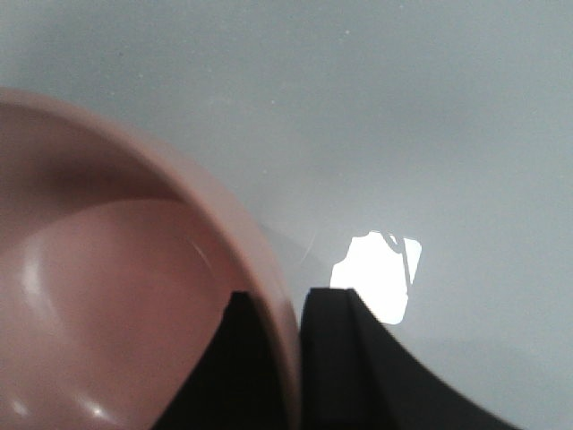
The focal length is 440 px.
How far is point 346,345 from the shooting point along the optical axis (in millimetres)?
88

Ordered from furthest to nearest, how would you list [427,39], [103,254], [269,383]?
1. [427,39]
2. [103,254]
3. [269,383]

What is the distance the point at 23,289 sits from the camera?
0.153 meters

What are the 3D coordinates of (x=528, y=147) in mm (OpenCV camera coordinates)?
(100, -24, 183)

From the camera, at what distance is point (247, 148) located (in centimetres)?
19.1

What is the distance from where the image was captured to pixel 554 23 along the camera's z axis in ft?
0.566

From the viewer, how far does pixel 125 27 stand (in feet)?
0.616

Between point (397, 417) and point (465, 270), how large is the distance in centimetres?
14.2

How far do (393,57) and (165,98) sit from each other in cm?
9.7

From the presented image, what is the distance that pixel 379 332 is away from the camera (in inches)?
3.61

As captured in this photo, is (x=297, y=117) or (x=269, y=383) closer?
(x=269, y=383)

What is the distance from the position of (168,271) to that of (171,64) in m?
0.089

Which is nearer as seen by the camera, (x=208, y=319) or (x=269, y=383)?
(x=269, y=383)

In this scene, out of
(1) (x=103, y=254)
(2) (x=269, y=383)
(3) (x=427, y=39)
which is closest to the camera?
(2) (x=269, y=383)

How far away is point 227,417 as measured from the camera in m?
0.069

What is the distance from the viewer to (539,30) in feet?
0.570

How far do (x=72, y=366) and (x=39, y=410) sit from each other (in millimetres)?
17

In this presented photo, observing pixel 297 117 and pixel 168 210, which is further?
pixel 297 117

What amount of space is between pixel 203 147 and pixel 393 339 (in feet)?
0.421

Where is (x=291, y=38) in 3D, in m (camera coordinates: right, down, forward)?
(0.003, -0.069, 0.182)

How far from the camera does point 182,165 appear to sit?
178 mm

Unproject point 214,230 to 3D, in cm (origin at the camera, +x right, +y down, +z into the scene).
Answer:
(-2.5, 0.9, 15.9)

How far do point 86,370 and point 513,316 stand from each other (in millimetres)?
176
